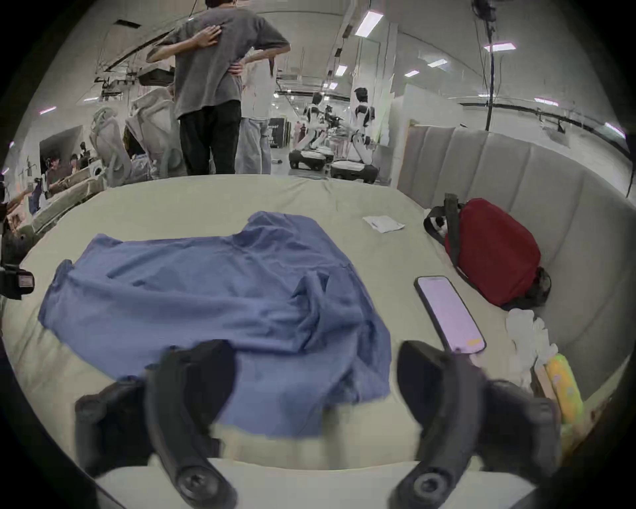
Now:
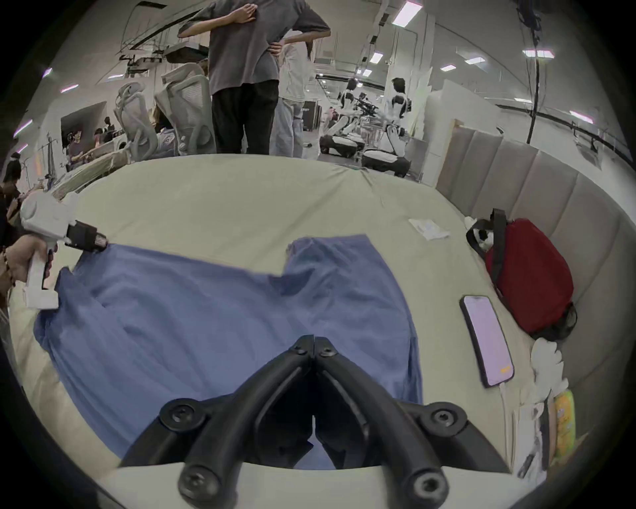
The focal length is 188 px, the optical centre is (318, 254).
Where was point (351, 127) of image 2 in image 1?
[320, 141]
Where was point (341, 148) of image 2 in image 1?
[310, 162]
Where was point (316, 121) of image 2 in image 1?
[286, 137]
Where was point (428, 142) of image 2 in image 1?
[393, 147]
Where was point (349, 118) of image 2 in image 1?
[316, 132]
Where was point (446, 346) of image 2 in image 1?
[399, 323]
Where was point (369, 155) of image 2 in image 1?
[337, 166]
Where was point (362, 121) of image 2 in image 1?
[329, 134]
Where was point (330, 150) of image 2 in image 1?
[299, 165]
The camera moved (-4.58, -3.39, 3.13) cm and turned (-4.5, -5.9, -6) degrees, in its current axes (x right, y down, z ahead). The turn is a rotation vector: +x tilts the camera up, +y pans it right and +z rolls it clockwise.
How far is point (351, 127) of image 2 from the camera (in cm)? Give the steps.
In image 1: (320, 141)
Lens distortion: too large to triangulate
Depth ≈ 312.9 cm
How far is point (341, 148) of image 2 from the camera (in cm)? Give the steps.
In image 1: (310, 162)
Lens distortion: too large to triangulate
Depth ≈ 307.3 cm
